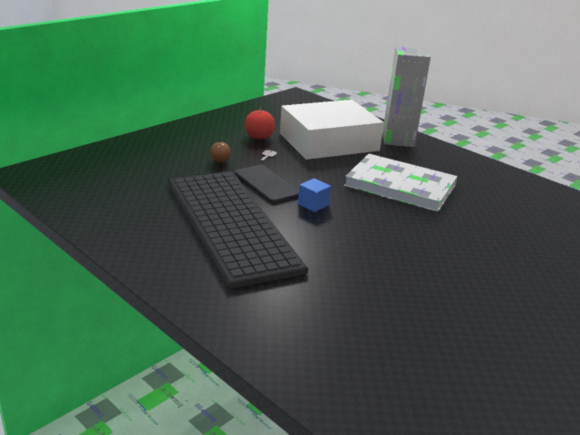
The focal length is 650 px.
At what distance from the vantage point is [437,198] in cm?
122.4

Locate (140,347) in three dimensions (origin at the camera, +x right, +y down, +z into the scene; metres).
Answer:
(-0.460, 0.399, 1.970)

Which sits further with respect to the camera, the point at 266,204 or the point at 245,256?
the point at 266,204

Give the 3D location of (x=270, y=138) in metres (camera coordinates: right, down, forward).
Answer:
(-0.045, -0.182, 1.481)

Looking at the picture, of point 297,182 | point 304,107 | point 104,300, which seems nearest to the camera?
point 297,182

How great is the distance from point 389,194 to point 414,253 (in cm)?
19.9

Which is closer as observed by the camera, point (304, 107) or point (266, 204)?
point (266, 204)

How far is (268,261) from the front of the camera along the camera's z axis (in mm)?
1008

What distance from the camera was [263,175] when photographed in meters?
1.292

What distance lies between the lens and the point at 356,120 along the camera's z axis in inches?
56.13

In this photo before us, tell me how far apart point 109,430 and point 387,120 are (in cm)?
115.1

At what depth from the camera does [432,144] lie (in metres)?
1.512

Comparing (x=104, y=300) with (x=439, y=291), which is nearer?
(x=439, y=291)

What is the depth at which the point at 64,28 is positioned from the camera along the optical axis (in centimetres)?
139.3

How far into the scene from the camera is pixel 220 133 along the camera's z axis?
148.5 centimetres

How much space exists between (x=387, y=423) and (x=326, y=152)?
29.49 inches

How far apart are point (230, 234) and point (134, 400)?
1051 millimetres

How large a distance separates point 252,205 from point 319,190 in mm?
125

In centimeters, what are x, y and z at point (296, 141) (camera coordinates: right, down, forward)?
(1.5, -16.7, 142.4)

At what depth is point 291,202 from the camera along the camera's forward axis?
1218 mm

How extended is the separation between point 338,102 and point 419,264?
577 mm

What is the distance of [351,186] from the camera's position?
1.290m

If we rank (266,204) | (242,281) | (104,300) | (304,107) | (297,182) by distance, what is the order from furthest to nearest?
(104,300), (304,107), (297,182), (266,204), (242,281)
